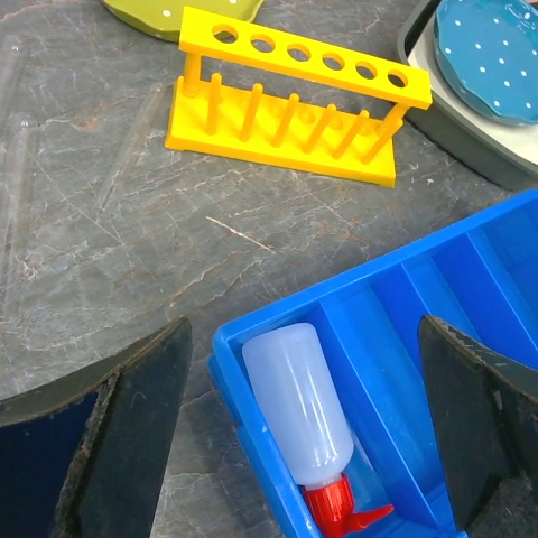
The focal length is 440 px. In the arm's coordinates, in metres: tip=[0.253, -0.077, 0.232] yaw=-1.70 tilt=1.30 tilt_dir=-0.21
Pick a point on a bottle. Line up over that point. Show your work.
Bottle: pixel (291, 381)
Where the gripper would land: (241, 386)
Error right in the image ≈ 0.039 m
Error up in the image ≈ 0.009 m
Image right, in the arm's axes = (cos(yaw), sin(yaw)) = (cos(-1.70), sin(-1.70)) = (-0.129, -0.992)
Image up, in the arm's axes = (-sin(yaw), cos(yaw)) = (0.992, -0.129)
Move = error right × image right + error up × image up = 0.039 × (-0.129, -0.992) + 0.009 × (0.992, -0.129) = (0.004, -0.040) m
New position = tip + move = (0.253, -0.077) + (0.004, -0.040) = (0.257, -0.117) m
Distance to move = √(0.004² + (-0.040)²) = 0.040 m
Lined up before the move (within 0.02 m)? 0.040 ≥ 0.02, so no
